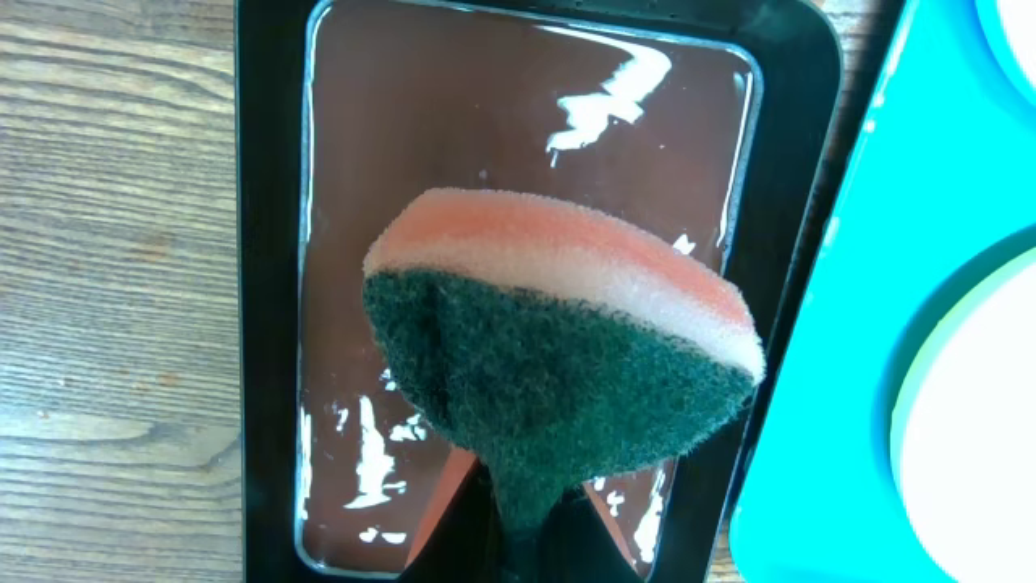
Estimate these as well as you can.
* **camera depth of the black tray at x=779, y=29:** 177 mm
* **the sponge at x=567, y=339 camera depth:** 60 mm
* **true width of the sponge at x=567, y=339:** 40 mm
